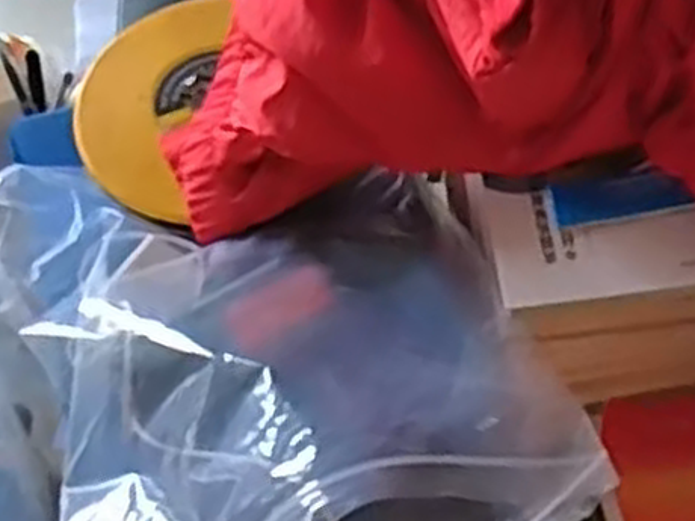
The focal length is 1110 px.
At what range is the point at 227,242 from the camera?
2.190 feet

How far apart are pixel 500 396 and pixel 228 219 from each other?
0.197 meters

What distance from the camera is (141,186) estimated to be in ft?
2.370

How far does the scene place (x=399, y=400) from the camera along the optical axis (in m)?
0.532

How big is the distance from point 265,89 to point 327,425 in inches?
8.68

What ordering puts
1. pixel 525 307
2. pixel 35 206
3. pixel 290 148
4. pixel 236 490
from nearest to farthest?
pixel 236 490 → pixel 525 307 → pixel 290 148 → pixel 35 206

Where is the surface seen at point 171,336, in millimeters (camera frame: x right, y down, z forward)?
(-90, 39, 592)

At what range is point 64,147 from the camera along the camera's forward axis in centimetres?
76.0

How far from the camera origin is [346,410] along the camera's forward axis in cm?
52.3

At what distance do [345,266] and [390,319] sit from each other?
4.0cm

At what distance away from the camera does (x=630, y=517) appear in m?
0.610

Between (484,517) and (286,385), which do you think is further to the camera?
(484,517)

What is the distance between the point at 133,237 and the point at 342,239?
0.138 m

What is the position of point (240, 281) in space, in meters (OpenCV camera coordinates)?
(-0.059, 0.012, 0.639)

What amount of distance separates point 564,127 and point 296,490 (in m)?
0.264

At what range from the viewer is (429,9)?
2.109 feet

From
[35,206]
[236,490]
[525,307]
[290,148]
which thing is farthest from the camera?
[35,206]

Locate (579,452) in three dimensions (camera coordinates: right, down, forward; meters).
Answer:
(0.116, 0.096, 0.553)

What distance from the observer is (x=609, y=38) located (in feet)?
1.927

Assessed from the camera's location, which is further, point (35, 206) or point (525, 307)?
point (35, 206)

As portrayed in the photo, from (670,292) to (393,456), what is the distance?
18.9 centimetres

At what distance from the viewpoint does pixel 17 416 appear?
0.794 m

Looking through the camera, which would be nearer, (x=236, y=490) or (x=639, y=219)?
(x=236, y=490)
